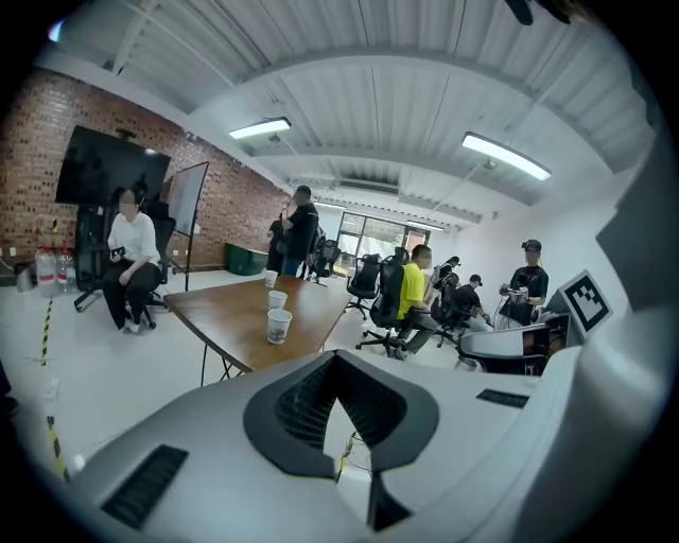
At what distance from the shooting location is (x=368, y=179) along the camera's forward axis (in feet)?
11.999

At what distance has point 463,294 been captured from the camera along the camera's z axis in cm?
217.6

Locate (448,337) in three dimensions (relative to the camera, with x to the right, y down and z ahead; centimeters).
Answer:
(207.7, 131.0, 246.2)

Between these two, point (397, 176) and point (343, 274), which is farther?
point (343, 274)

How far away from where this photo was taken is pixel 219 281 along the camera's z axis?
2.494m

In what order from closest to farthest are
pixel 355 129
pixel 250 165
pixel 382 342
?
pixel 382 342, pixel 355 129, pixel 250 165

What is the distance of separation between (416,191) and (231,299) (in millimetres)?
4310

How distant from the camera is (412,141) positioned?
1.936 meters

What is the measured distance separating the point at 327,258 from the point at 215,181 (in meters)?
2.771

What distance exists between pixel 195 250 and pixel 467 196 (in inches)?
226.73

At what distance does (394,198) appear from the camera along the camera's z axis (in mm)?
3706

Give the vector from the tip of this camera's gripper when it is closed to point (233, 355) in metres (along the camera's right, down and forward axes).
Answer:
(-0.267, 0.174, 0.228)

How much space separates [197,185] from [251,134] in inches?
46.82

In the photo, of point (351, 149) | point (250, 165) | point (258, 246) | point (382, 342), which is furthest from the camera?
point (258, 246)

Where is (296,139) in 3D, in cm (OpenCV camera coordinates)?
(-73.3, -240.1, 249.6)

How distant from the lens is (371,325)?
2552mm

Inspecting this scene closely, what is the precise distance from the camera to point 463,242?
168.69 inches

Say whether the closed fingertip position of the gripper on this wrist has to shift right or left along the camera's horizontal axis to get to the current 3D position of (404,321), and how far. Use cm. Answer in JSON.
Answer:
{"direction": "right", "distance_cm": 73.9}

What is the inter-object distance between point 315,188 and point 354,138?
237.8cm

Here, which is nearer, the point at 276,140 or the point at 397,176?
the point at 276,140

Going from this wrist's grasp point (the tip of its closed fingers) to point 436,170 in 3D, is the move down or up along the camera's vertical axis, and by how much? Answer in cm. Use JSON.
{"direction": "up", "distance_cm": 162.3}

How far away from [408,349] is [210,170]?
4263mm

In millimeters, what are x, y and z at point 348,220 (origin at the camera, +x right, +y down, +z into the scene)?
(455, -1675, 5546)

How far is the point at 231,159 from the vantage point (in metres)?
2.582

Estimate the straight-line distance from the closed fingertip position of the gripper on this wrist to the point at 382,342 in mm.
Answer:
1926

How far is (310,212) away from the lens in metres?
1.706

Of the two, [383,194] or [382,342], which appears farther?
[383,194]
